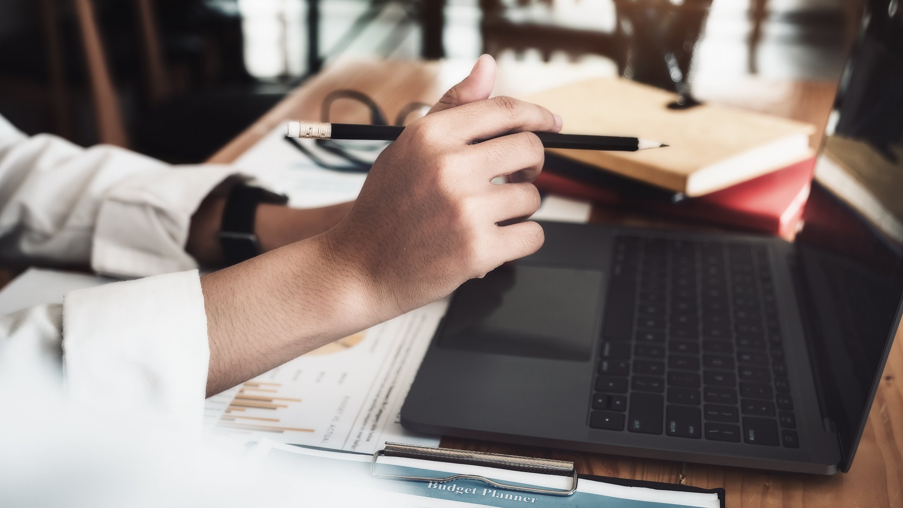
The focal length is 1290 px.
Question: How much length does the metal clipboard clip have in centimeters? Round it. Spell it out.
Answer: Nine centimetres

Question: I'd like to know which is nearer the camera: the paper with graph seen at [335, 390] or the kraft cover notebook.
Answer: The paper with graph

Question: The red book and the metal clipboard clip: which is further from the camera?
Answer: The red book

